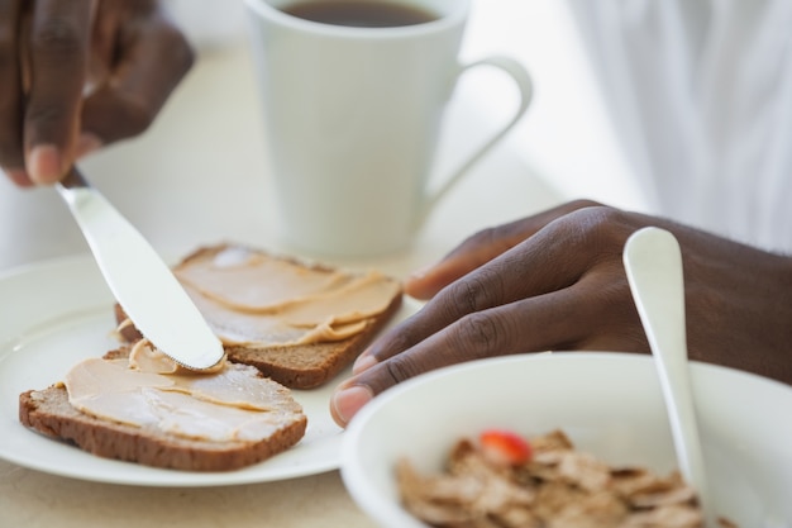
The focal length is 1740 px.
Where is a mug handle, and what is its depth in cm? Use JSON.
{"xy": [497, 136], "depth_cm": 77.4}
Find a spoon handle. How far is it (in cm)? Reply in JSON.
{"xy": [669, 342], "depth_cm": 52.3}
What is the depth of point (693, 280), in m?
0.610
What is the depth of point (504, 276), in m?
0.600
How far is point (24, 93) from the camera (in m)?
0.745
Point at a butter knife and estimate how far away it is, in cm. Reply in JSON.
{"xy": [142, 279], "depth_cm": 65.2}
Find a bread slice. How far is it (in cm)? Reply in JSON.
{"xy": [290, 356], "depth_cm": 65.1}
